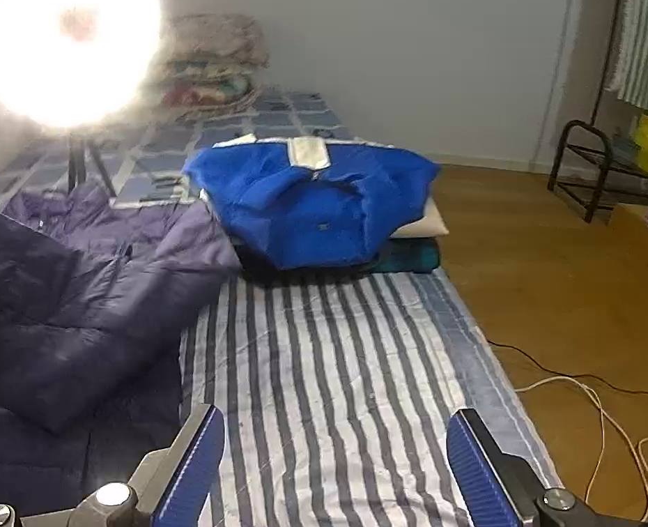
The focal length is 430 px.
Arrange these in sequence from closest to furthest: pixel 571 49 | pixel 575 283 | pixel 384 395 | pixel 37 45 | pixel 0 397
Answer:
1. pixel 0 397
2. pixel 384 395
3. pixel 37 45
4. pixel 575 283
5. pixel 571 49

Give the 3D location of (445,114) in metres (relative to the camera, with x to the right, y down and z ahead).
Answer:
(0.525, -0.656, 1.755)

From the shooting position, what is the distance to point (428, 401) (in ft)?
1.24

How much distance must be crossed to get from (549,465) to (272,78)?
159.4cm

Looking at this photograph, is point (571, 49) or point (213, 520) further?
point (571, 49)

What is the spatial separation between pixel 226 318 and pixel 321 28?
4.630ft

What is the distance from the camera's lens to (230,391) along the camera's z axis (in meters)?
0.37

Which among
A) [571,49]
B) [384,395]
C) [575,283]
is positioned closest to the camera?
[384,395]

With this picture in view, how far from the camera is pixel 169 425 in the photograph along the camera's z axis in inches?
12.40

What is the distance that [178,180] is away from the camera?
2.650 feet

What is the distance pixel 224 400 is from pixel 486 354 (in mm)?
282

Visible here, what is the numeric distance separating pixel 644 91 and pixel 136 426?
2.03 metres

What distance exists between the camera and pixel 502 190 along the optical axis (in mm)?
1683

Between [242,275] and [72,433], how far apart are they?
282 millimetres

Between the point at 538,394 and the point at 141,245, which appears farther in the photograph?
the point at 538,394

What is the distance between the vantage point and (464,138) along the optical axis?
182.9cm

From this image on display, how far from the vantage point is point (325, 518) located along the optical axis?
0.28 m

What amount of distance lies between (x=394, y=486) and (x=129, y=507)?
28.3cm

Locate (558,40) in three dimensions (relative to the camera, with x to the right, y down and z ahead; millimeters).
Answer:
(1058, -1047, 1569)

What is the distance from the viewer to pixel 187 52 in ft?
3.57

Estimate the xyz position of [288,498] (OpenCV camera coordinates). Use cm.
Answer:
(-2.8, 17.7, 29.0)

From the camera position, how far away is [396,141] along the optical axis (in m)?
1.80

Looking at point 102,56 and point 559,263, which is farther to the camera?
point 559,263
